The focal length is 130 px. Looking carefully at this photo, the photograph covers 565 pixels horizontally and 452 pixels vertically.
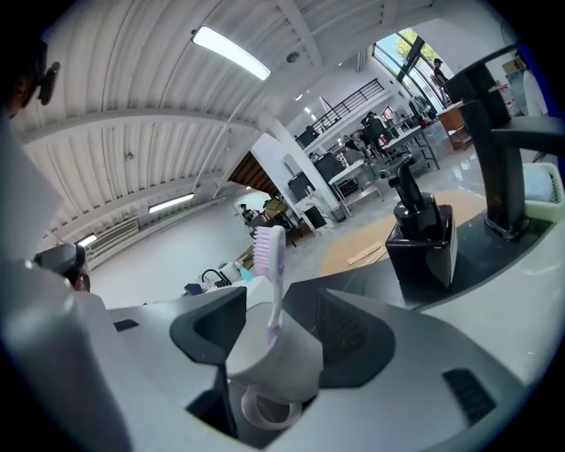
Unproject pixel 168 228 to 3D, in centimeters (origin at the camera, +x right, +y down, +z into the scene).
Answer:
(-359.9, 15.0, 347.6)

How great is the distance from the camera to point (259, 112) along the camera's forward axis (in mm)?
2435

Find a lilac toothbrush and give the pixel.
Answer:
(273,257)

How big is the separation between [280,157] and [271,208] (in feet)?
6.34

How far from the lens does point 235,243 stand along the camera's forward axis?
4.83 meters

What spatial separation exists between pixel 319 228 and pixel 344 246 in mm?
1709

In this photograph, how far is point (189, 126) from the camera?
1638 mm

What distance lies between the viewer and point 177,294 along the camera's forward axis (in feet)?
9.69

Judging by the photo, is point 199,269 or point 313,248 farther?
point 199,269

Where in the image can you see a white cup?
(278, 361)

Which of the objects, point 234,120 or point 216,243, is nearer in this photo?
point 234,120

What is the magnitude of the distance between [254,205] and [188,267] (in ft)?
10.34

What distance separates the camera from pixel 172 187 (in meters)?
2.45

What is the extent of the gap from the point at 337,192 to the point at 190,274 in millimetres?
4551

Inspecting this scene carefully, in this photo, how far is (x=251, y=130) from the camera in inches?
101.66

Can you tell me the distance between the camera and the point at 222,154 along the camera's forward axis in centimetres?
301.6

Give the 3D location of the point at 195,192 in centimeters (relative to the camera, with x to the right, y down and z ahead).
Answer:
(-232.9, -85.2, 319.1)

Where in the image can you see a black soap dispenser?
[422, 237]

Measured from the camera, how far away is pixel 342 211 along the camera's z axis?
2.54 meters
